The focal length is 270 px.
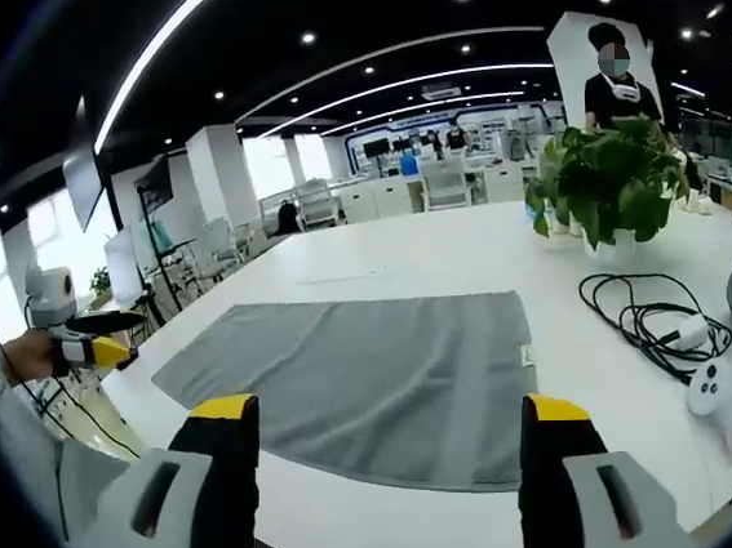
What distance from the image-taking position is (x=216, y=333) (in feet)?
1.948

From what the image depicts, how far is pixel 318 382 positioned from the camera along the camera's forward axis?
14.45 inches

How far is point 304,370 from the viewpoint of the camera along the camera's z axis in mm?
398

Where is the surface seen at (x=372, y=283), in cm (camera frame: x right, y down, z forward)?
(1.5, 2.1, 62.8)

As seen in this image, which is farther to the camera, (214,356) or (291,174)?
(291,174)

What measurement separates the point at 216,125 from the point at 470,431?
17.087 ft

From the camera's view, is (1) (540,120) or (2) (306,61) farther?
(1) (540,120)

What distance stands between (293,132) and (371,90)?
2210mm

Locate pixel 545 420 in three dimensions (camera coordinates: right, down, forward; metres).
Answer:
(0.064, 0.054, 0.073)

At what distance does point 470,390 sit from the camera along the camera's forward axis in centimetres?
28.4

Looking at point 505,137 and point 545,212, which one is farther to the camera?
point 505,137

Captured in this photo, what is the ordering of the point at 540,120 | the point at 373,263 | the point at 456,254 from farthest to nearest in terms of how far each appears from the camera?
1. the point at 540,120
2. the point at 373,263
3. the point at 456,254

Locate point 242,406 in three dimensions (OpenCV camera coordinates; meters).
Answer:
(-0.048, 0.050, 0.087)

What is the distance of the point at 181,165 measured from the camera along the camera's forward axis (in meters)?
4.040

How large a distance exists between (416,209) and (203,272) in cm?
261.8

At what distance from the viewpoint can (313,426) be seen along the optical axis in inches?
11.53

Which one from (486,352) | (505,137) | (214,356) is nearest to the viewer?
(486,352)

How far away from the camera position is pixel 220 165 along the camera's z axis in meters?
3.863

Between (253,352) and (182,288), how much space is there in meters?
2.283

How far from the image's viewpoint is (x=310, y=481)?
0.220 meters

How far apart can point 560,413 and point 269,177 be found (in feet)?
20.435

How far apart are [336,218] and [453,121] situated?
14.285 ft

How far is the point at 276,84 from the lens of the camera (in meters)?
3.472
